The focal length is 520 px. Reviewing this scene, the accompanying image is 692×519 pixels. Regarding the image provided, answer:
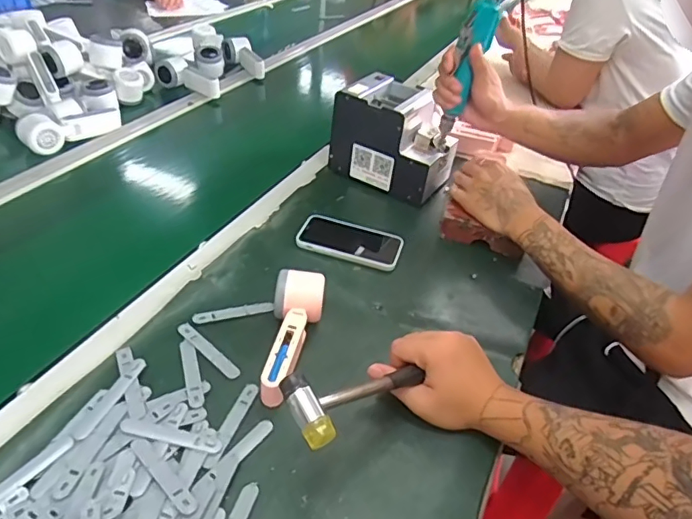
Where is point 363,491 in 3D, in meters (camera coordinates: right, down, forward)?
(0.016, 0.211, 0.476)

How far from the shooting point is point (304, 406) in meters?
0.427

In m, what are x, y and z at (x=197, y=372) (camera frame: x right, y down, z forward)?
(-0.156, 0.119, 0.555)

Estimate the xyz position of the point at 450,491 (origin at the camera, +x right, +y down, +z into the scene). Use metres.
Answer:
(0.096, 0.213, 0.478)

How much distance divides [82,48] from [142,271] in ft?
1.518

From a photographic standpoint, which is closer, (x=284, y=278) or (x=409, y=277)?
(x=284, y=278)

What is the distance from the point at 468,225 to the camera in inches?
30.16

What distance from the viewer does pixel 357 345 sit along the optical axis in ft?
2.022

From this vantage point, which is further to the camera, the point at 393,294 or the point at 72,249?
the point at 72,249

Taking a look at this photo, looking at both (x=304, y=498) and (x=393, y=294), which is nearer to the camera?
(x=304, y=498)

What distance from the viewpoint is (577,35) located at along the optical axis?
1.132m

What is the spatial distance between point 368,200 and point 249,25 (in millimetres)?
1343

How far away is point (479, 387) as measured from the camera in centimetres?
51.1

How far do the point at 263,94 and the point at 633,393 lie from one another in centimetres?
98.9

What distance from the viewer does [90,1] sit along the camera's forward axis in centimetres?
161.4

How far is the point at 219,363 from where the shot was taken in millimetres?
569

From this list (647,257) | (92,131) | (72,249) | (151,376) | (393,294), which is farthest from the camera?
(72,249)

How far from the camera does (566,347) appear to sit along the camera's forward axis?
89.5 cm

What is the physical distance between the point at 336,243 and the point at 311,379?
0.786 feet

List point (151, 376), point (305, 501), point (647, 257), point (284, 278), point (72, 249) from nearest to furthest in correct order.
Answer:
1. point (305, 501)
2. point (151, 376)
3. point (284, 278)
4. point (647, 257)
5. point (72, 249)

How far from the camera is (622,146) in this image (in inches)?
33.71

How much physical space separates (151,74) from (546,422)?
1.055 metres

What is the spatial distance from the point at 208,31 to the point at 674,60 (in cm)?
106.3
